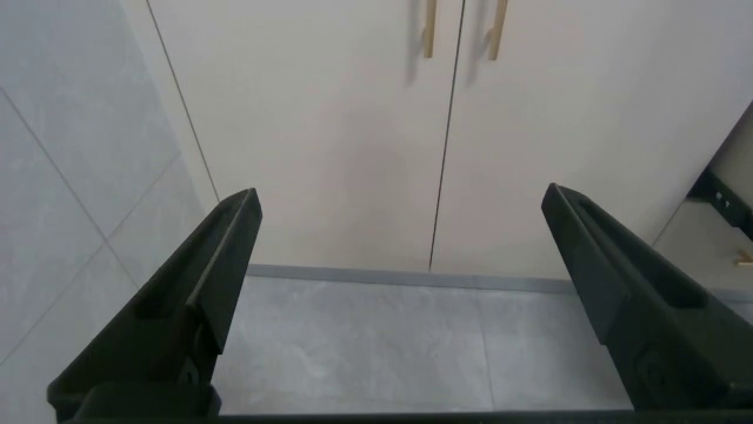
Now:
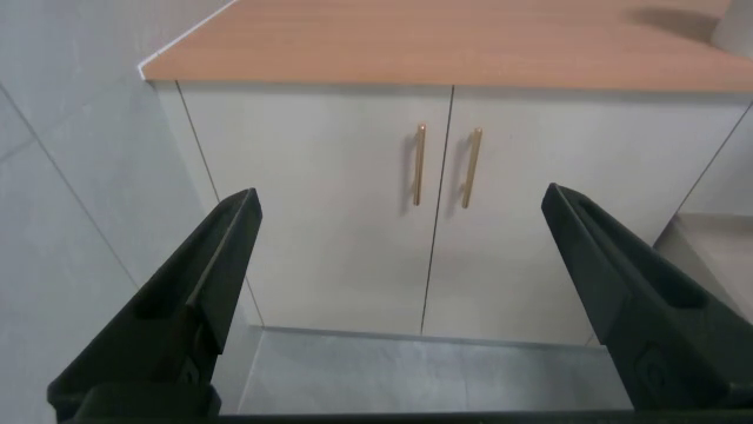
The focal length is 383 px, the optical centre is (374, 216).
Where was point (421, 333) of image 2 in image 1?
[429, 270]
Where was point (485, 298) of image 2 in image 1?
[510, 215]
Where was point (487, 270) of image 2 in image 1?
[515, 170]
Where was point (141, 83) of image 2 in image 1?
out of view
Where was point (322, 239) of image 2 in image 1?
[308, 128]
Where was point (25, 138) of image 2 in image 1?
out of view
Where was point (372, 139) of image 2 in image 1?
out of view
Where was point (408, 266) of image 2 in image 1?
[416, 168]
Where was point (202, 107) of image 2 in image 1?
out of view
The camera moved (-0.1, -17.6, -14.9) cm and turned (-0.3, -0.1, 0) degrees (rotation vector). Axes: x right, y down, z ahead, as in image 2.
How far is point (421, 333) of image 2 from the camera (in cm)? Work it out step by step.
In image 1: (429, 270)
Lens distortion: small
With the camera's turn undone = (429, 270) rotated by (0.3, 0.1, 0) degrees = (430, 268)
Disparity in y = 268 - 333 = -65 px
Pixels from centre = 268 - 216 = 52 px
Depth = (focal length * move down - pixels from centre * move ahead) / disparity = (383 * (-17.6) - 52 * (-14.9)) / (-65) = (-6740.8 - (-774.8)) / (-65) = -5966 / (-65) = 91.8 cm
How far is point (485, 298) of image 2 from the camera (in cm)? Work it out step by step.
In image 1: (510, 215)
Lens distortion: small
With the camera's turn undone = (510, 215) rotated by (0.3, 0.1, 0) degrees = (511, 213)
Disparity in y = 213 - 298 = -85 px
Pixels from centre = 213 - 216 = -3 px
Depth = (focal length * move down - pixels from centre * move ahead) / disparity = (383 * (-17.6) - (-3) * (-14.9)) / (-85) = (-6740.8 - 44.7) / (-85) = -6785.5 / (-85) = 79.8 cm
